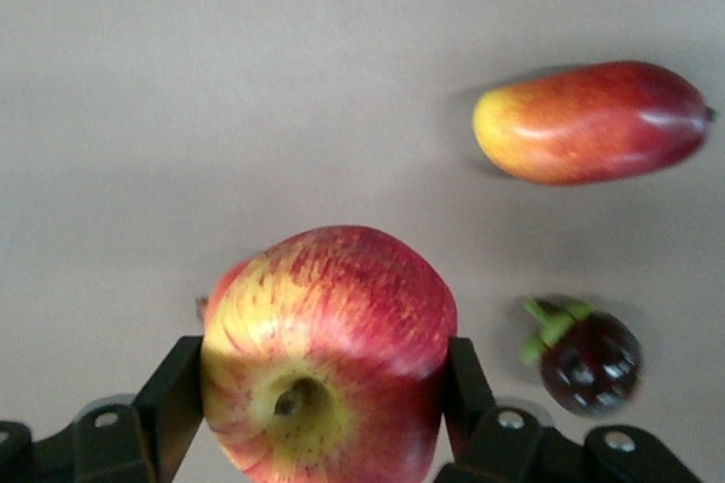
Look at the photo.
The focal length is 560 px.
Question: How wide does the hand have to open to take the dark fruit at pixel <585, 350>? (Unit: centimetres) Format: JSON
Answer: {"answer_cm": 6.5}

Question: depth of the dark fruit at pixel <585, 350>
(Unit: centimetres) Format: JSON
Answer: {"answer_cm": 31.7}

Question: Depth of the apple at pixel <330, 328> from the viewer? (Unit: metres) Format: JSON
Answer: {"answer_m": 0.134}

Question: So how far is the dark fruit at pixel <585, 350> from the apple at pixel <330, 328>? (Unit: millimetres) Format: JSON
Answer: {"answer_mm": 238}

